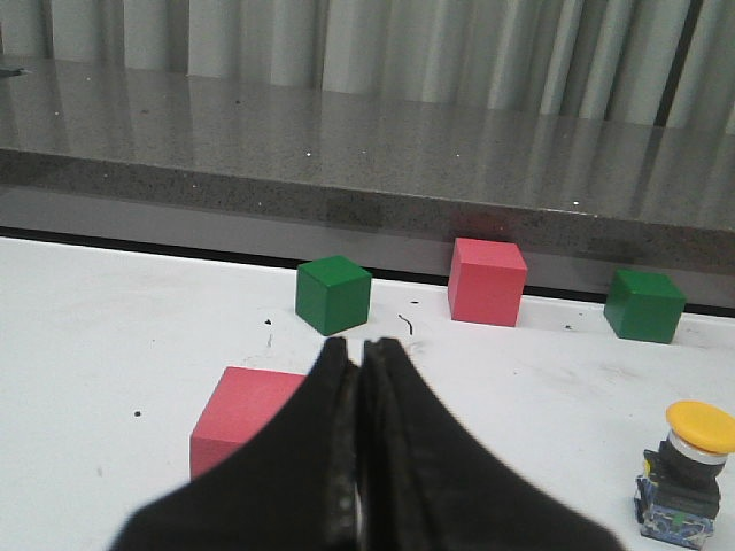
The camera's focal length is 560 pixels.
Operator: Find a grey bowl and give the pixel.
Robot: This image doesn't seem to have a grey bowl in it.
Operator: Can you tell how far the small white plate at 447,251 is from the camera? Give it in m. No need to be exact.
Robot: I don't see the small white plate anywhere in the frame.
Operator: Give me the depth of the spot at pixel 572,201. Give it in m. No need to be exact.
Robot: 0.59 m
Operator: So is the pink cube at 239,417 further from the camera than 0.2 m, would you say? Write 1 for yes and 0 for no.
Robot: 1
Operator: Camera-to-spot at pixel 187,173 range? Give it in m. No need to be exact.
Robot: 0.56 m
